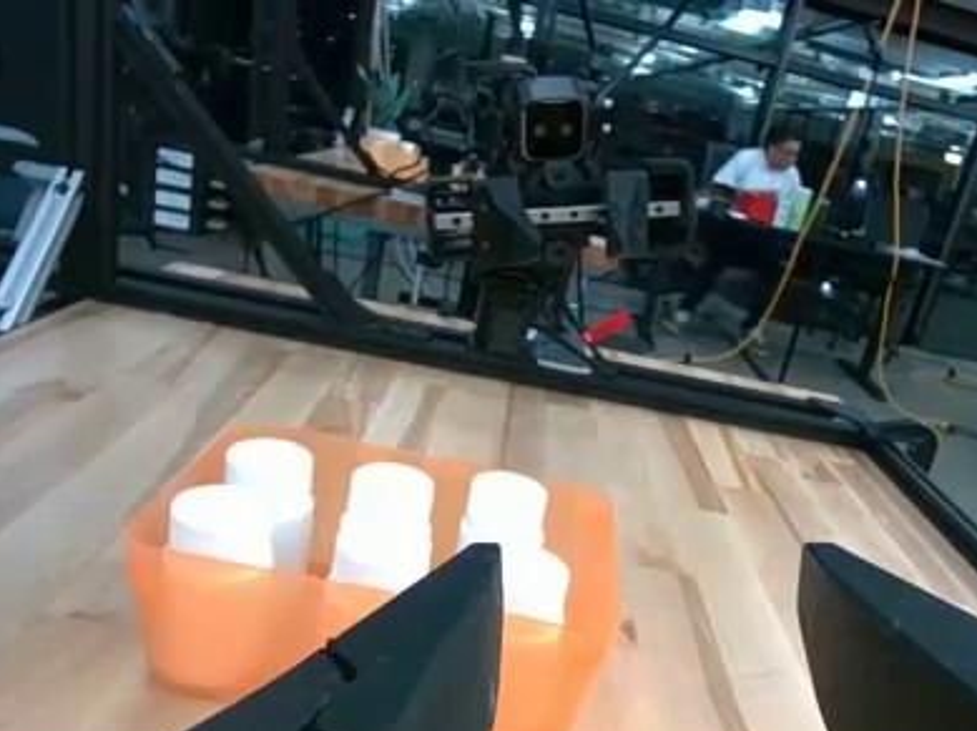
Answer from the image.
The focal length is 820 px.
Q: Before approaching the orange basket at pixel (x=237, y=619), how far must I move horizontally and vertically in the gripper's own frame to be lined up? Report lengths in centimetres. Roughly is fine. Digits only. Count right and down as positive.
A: [-14, 10]
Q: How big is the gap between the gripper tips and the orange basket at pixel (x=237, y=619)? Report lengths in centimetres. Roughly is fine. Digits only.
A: 23
